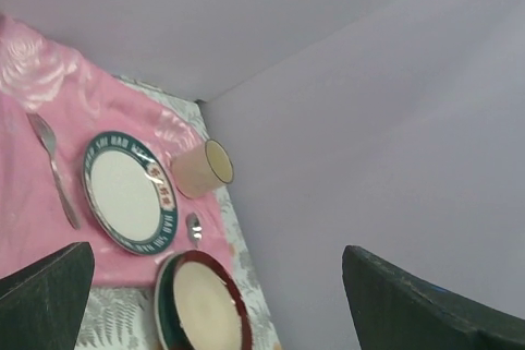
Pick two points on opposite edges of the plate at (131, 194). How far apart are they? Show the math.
Physical span ≈ 19.8 cm
Edges: (104, 132), (155, 253)
Span in the image = sqrt((155 - 104)^2 + (253 - 132)^2) = 131 px
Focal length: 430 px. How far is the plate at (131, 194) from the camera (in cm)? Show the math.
Depth = focal length * physical span / span in the image = 430 * 19.8 / 131 = 65.0 cm
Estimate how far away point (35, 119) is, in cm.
55.4
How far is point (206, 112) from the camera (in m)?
1.048
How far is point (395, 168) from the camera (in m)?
0.842
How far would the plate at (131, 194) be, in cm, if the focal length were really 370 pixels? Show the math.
Depth = focal length * physical span / span in the image = 370 * 19.8 / 131 = 55.9 cm
